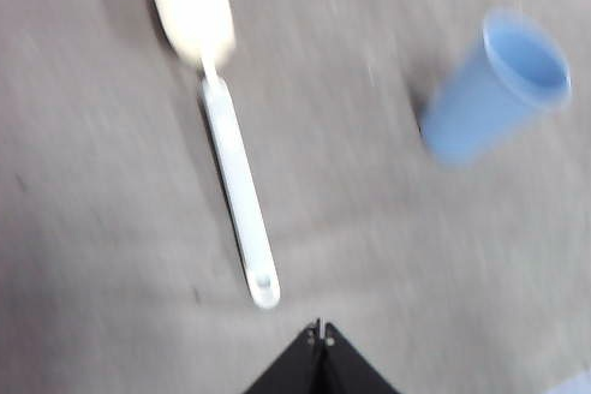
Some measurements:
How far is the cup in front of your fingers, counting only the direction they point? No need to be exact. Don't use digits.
twenty-nine centimetres
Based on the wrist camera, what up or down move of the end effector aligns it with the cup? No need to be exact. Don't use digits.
three centimetres up
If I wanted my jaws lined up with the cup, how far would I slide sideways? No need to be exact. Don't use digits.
twelve centimetres to the right
